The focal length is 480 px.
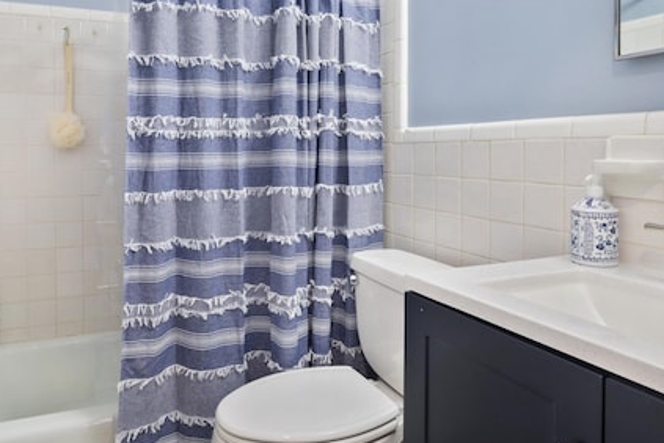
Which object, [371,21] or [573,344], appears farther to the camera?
[371,21]

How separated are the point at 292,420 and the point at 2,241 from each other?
1.65 meters

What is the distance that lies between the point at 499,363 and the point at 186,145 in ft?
3.60

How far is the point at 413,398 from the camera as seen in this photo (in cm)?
95

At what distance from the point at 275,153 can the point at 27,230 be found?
134 cm

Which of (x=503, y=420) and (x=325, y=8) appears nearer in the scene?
(x=503, y=420)

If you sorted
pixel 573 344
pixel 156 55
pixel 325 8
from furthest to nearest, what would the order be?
pixel 325 8, pixel 156 55, pixel 573 344

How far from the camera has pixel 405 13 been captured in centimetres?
167

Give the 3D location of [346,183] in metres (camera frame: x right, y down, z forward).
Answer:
(0.04, -0.14, 1.70)

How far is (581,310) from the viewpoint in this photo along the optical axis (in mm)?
1000

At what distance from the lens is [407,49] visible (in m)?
1.67

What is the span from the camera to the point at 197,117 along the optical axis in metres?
1.45

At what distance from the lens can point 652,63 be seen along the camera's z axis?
104 cm

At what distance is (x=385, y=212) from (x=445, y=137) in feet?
1.26

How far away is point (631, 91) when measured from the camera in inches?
42.4

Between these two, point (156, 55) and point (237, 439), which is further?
point (156, 55)

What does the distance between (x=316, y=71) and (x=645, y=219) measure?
99 cm

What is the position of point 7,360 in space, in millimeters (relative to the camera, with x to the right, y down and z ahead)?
(-1392, 595, 1921)

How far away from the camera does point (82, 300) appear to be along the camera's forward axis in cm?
219

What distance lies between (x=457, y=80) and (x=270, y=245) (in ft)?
2.58

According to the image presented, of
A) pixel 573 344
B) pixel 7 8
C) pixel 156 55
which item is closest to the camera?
pixel 573 344

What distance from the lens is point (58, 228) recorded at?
2.12 metres

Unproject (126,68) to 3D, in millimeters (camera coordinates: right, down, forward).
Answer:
(-638, -474, 1402)
